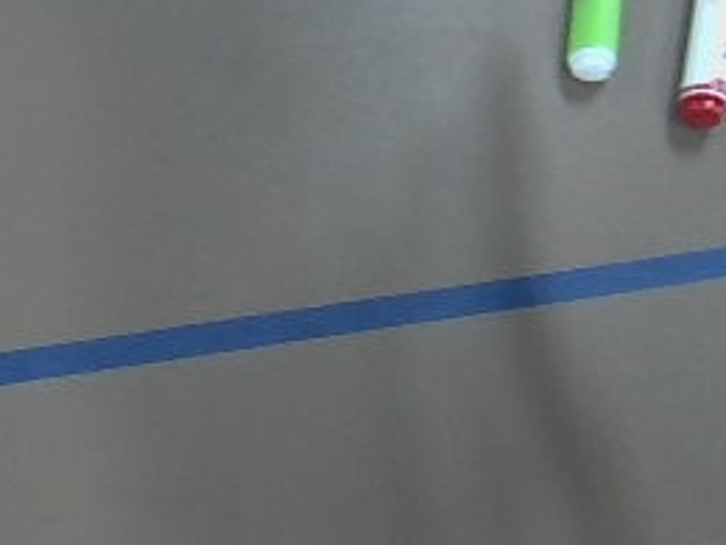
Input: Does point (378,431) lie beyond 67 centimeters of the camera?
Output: No
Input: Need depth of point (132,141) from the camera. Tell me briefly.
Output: Close to 40.8 centimeters.
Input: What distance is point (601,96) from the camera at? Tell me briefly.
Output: Point (601,96) sits about 45.2 centimeters away.
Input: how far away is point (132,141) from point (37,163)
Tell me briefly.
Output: Approximately 3.1 centimeters.
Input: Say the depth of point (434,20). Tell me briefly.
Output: Estimated at 44.6 centimeters.
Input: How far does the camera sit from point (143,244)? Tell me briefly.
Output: 39.8 centimeters.
